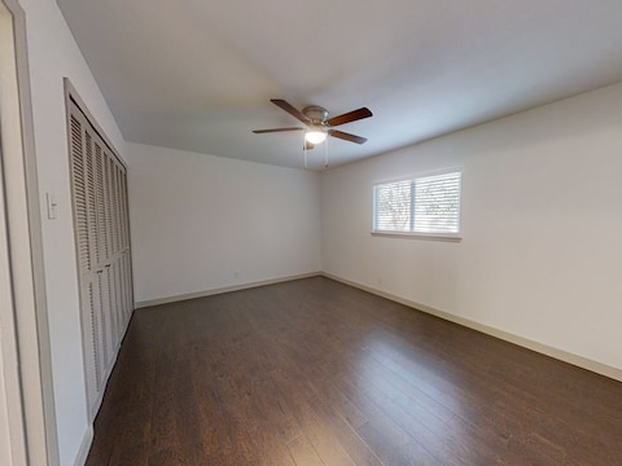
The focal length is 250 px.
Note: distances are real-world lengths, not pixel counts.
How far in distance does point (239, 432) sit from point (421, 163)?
3.41 m

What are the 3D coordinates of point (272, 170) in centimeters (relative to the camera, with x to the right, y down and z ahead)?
(-65, -120, 500)

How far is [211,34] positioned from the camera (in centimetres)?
157

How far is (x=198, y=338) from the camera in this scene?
2966mm

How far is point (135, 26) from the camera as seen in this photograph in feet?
5.14

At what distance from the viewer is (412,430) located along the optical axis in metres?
1.52

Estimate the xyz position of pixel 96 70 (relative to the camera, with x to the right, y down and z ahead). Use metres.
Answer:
(-1.51, -1.17, 2.05)

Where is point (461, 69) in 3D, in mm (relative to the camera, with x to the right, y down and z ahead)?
(1091, -1160, 1675)

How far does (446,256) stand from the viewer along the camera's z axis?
10.1ft

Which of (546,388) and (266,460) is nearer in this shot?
(266,460)

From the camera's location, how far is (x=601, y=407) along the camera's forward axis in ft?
4.98

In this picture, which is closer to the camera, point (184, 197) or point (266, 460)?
point (266, 460)

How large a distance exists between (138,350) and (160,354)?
0.93ft

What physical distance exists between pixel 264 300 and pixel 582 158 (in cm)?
412

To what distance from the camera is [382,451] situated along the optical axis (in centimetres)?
141

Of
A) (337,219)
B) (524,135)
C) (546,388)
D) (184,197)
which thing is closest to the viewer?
(546,388)

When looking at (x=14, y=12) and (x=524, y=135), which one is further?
(x=524, y=135)

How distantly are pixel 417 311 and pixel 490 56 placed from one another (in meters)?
2.99

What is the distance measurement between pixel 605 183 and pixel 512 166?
728 mm

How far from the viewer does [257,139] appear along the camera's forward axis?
3424mm

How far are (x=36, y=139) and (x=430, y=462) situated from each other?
2.43 meters

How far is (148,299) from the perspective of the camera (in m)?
4.09

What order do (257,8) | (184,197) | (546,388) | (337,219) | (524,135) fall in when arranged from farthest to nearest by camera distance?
(337,219), (184,197), (524,135), (546,388), (257,8)
